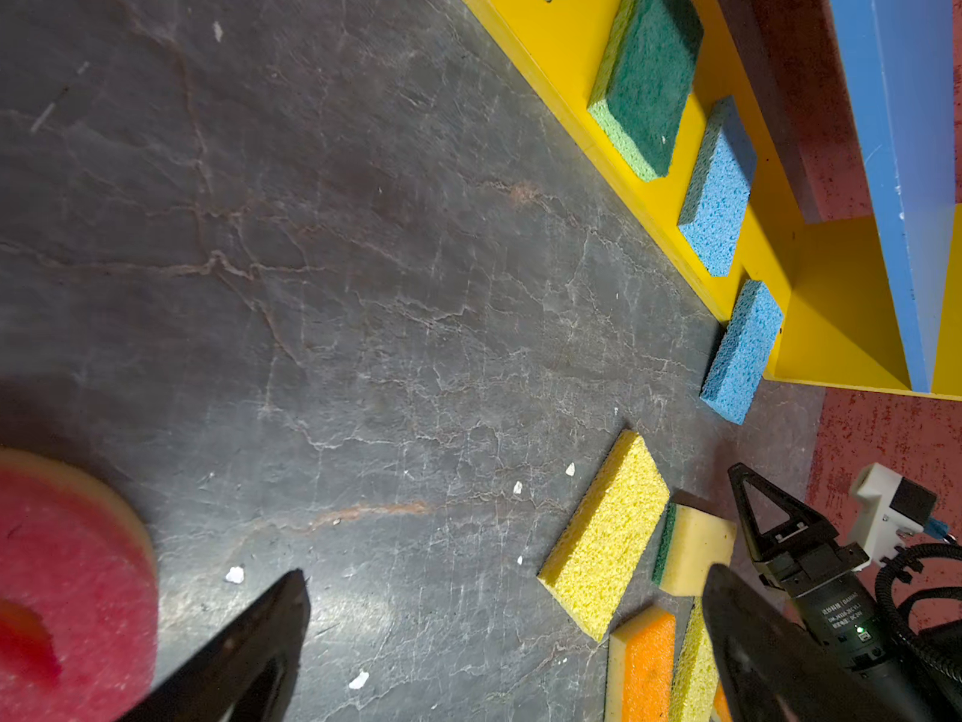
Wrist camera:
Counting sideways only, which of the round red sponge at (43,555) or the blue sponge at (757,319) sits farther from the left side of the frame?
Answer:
The blue sponge.
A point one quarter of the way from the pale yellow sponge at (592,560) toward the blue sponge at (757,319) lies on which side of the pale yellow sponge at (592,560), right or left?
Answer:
Right.
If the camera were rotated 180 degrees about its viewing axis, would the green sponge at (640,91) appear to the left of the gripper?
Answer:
Yes.
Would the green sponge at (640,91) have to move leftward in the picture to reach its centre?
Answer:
Yes.
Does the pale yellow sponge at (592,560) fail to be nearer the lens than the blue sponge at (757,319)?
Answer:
No.
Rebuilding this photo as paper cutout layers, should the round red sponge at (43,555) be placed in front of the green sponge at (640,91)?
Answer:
Yes.
